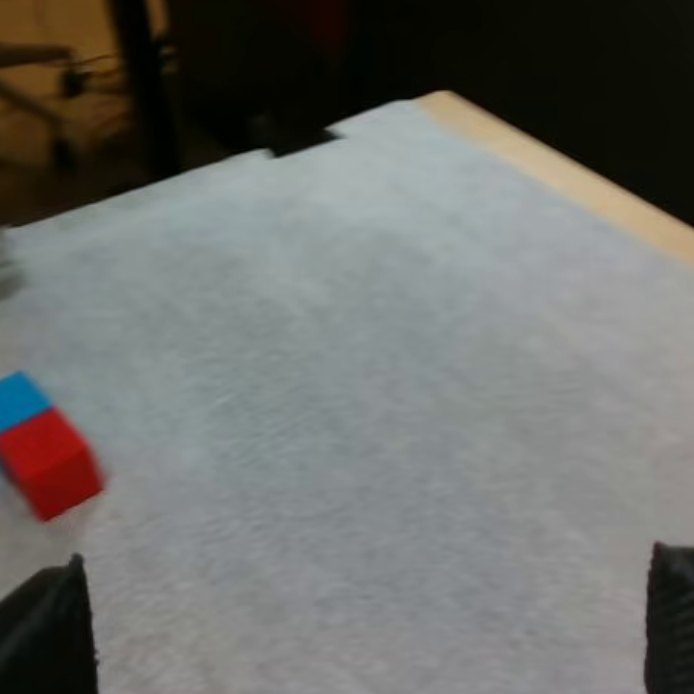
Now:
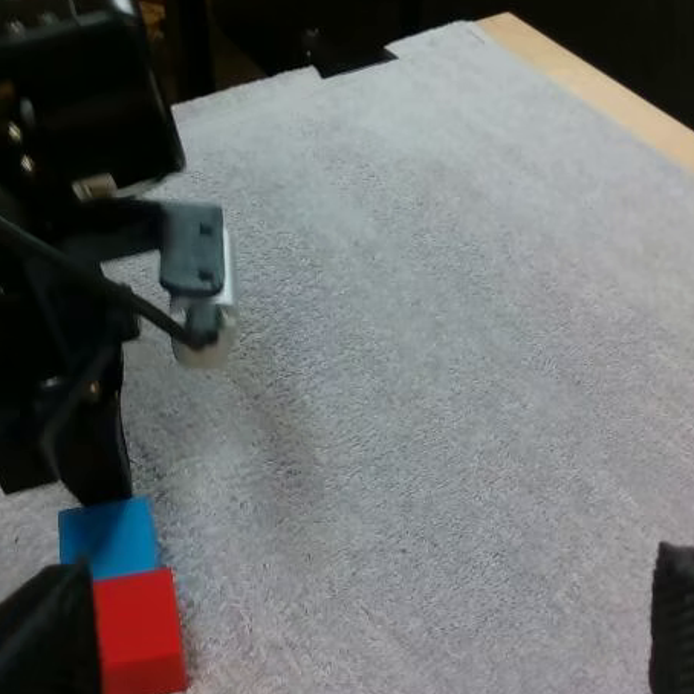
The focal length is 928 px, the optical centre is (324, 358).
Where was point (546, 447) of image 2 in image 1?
[498, 492]
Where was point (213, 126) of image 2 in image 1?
[172, 207]
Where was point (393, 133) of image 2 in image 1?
[343, 206]
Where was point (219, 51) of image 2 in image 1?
[181, 137]
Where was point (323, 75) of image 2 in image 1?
[273, 156]
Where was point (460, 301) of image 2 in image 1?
[412, 360]
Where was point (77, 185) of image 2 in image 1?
moved
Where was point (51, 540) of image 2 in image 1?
hidden
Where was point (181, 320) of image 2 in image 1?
moved
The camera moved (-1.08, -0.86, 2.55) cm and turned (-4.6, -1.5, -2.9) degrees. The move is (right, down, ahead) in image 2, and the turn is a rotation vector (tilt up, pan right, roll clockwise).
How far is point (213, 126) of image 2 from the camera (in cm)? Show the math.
In image 1: (172, 207)
Lens distortion: small
Without the rotation = (172, 207) rotated by (4.6, 1.5, 2.9) degrees = (204, 123)
Parallax in x = 204 - 213 = -9 px, too small to triangulate
Depth: about 72.0 cm
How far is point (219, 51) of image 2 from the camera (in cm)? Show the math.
In image 1: (181, 137)
Lens distortion: small
Without the rotation = (181, 137) rotated by (4.6, 1.5, 2.9) degrees = (216, 51)
Parallax in x = 216 - 219 = -3 px, too small to triangulate
Depth: about 220.6 cm
